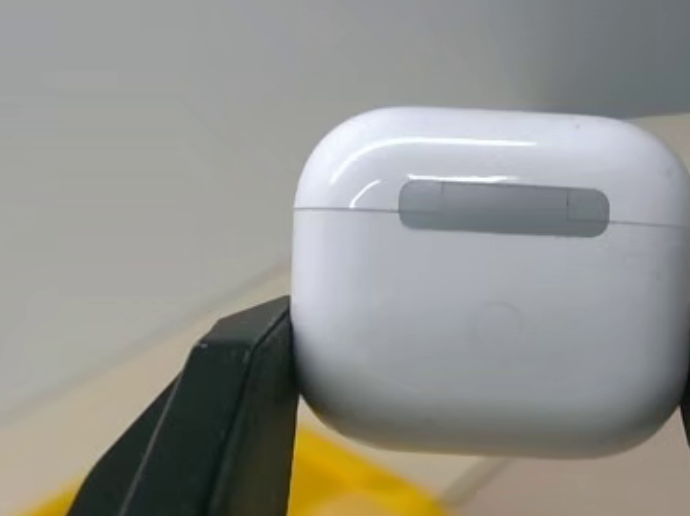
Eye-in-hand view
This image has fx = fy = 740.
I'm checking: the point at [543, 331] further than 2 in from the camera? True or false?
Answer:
True
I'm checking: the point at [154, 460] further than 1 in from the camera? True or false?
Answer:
True
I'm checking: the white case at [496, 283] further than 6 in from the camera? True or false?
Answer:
False
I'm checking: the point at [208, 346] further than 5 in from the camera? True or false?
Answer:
False
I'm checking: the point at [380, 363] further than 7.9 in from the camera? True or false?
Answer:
False
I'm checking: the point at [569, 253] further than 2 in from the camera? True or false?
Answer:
True
